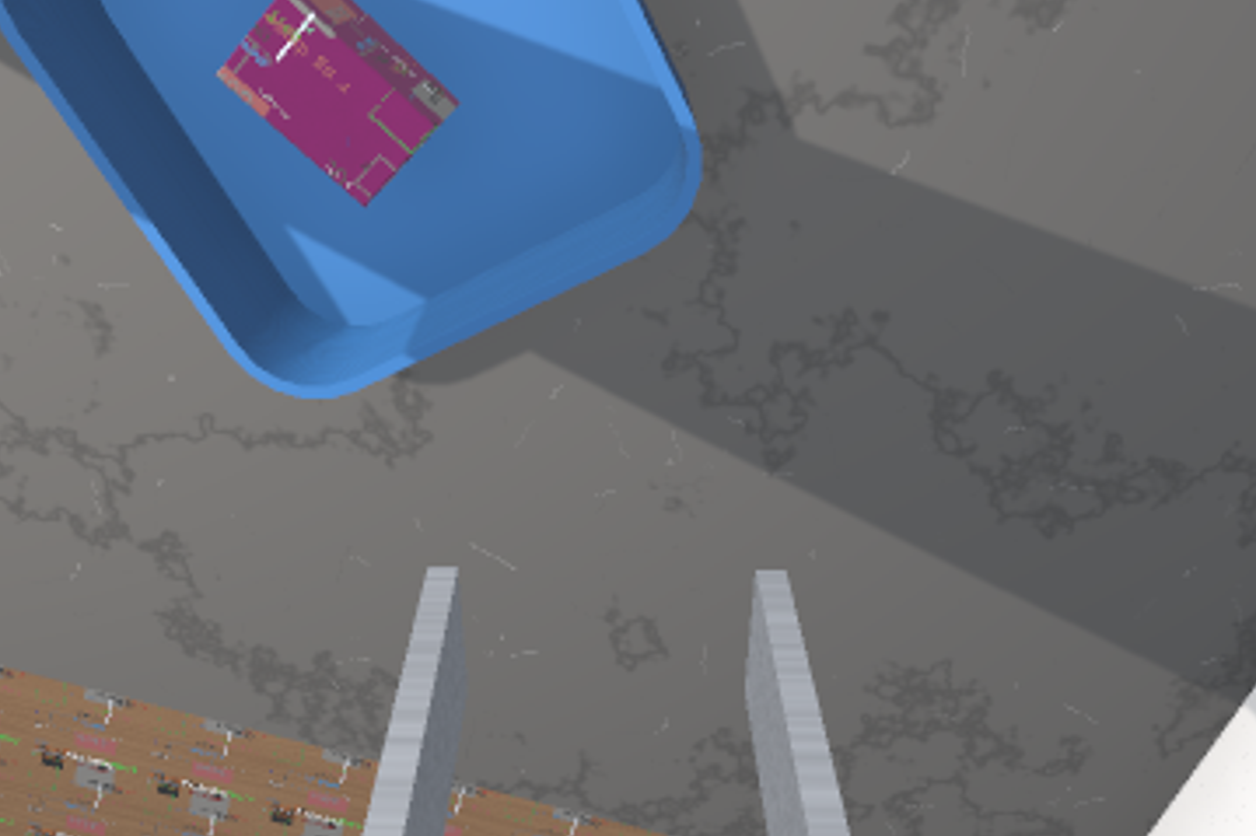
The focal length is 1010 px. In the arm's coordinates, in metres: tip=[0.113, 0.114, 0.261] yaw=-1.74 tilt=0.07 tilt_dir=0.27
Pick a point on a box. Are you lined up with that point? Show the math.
Box: pixel (337, 85)
Going straight down, the gripper lands at: (631, 128)
Gap right in the image ≈ -0.108 m
Gap up in the image ≈ 0.026 m
Image right, in the arm's axes = (cos(yaw), sin(yaw)) = (cos(-1.74), sin(-1.74)) = (-0.168, -0.986)
Image up, in the arm's axes = (-sin(yaw), cos(yaw)) = (0.986, -0.168)
Move = gap right · image right + gap up · image up = -0.108 · (-0.168, -0.986) + 0.026 · (0.986, -0.168) = (0.044, 0.102) m
Target = tip + move = (0.113, 0.114) + (0.044, 0.102) = (0.157, 0.216) m
Distance to move = √(0.044² + 0.102²) = 0.111 m
Lined up (within 0.02 m)? 0.111 ≥ 0.02, so no
